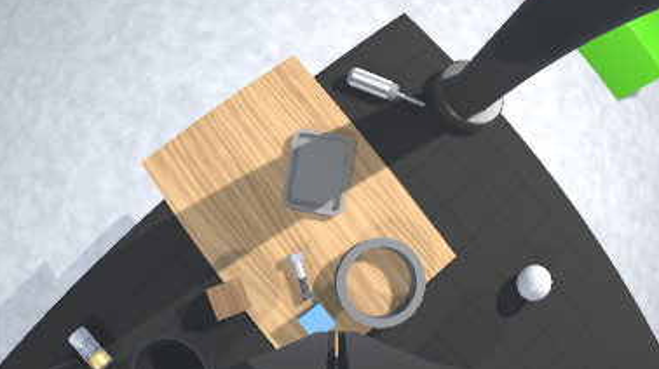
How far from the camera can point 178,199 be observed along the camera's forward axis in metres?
0.422

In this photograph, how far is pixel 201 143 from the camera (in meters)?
0.436

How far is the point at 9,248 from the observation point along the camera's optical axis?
3.773ft

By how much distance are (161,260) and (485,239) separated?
37.5cm

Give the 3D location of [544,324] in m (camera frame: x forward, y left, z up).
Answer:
(0.435, -0.275, -0.176)

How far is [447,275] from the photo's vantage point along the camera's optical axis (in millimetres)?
436

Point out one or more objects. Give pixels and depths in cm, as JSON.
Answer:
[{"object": "tray", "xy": [318, 173], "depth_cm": 43.9}, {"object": "ball", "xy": [534, 282], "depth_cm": 40.4}, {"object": "screwdriver", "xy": [377, 86], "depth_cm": 44.9}, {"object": "bolt", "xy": [300, 274], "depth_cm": 40.7}, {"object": "cube", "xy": [229, 298], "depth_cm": 37.5}, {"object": "battery", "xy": [89, 348], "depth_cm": 35.8}]

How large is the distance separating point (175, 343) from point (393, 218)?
0.280 metres

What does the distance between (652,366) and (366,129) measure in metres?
0.584

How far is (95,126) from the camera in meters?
1.271

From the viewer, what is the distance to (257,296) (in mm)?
410

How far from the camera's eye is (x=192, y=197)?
1.390 ft

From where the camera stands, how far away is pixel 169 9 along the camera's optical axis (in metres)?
1.385

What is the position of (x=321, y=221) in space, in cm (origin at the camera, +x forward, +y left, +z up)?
(43.2, 0.9, -4.1)

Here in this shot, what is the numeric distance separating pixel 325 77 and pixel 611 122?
164.7cm
